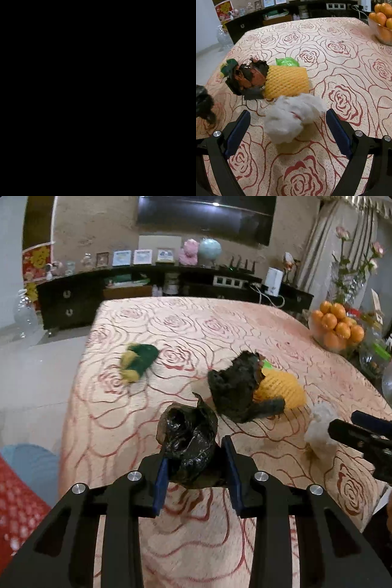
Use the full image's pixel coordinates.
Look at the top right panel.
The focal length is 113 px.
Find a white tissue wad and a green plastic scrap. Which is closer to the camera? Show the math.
White tissue wad: at (290, 117), depth ≈ 12.7 cm
Green plastic scrap: at (286, 62), depth ≈ 23.8 cm
Compare the depths: 12.7 < 23.8
Answer: white tissue wad
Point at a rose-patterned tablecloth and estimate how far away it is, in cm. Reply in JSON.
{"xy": [352, 71], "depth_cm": 20.9}
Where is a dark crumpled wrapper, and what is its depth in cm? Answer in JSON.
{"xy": [249, 77], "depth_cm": 18.9}
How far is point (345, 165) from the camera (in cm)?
9.9
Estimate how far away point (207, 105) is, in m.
0.151
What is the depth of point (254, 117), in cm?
18.0
